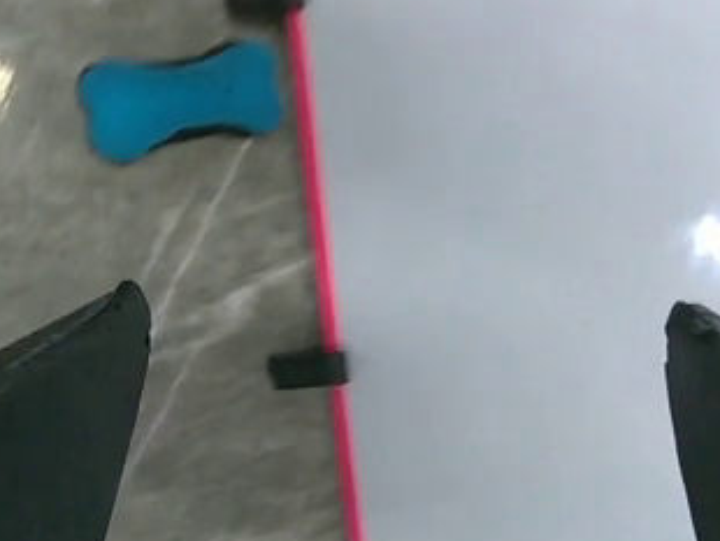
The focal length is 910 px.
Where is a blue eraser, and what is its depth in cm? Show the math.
Location: (145, 105)
Opposite edges: (87, 115), (276, 90)
Apparent size = √((276 − 87)² + (115 − 90)²) = 191 px
Physical size ≈ 7.0 cm
Distance from the camera = focal length × physical size ÷ apparent size = 910 × 7.0 ÷ 191 = 33.4 cm
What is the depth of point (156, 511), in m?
0.356
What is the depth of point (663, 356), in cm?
34.1
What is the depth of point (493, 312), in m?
0.351
